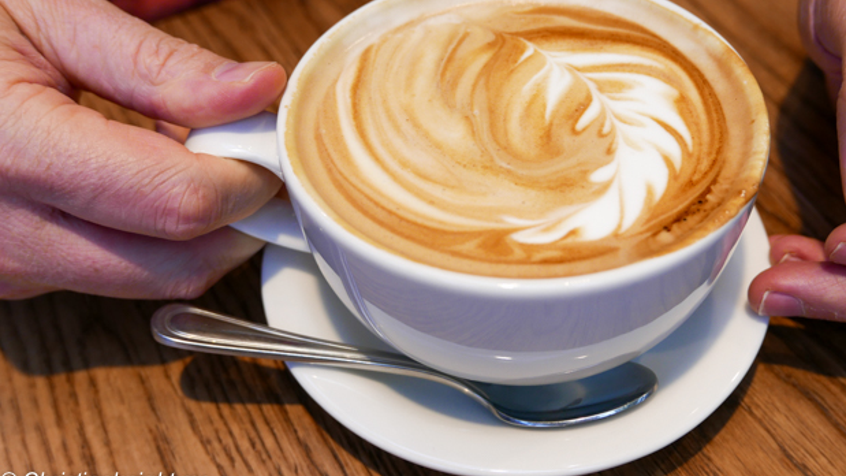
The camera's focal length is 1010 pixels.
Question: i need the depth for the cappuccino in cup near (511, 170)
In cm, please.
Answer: 26.4 cm.

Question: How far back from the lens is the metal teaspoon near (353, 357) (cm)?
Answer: 26.6 cm.

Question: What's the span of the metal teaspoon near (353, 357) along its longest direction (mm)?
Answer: 132 mm.

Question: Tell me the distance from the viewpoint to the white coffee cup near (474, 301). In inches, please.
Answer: 9.0 in.

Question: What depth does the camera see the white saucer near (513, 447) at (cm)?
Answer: 25.4 cm.

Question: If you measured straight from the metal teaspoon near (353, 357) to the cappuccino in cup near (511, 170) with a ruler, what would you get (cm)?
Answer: 6.5 cm.

